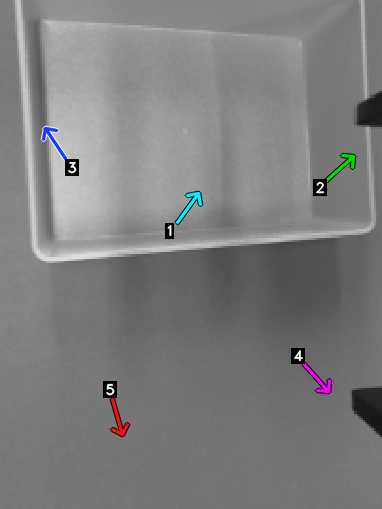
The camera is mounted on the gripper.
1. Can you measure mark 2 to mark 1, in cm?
About 16.8 cm.
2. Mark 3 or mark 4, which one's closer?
Mark 3.
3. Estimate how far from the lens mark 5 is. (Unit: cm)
About 48.5 cm.
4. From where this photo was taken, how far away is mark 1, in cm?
About 48.4 cm.
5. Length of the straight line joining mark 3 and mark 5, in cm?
About 32.4 cm.
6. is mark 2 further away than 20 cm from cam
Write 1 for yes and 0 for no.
1
